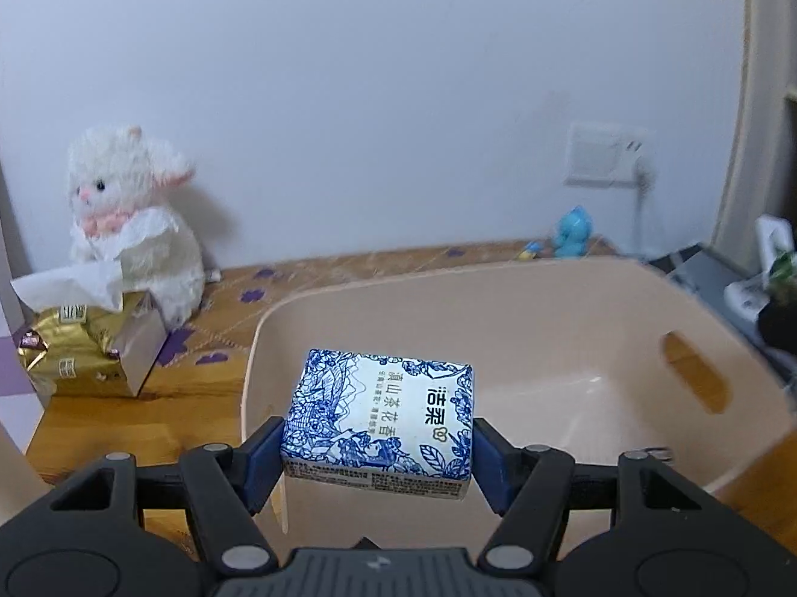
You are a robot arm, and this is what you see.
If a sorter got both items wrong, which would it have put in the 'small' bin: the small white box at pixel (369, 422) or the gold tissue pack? the gold tissue pack
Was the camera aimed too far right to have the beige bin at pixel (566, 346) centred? no
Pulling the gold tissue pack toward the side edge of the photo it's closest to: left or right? left
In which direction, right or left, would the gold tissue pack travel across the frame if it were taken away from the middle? left
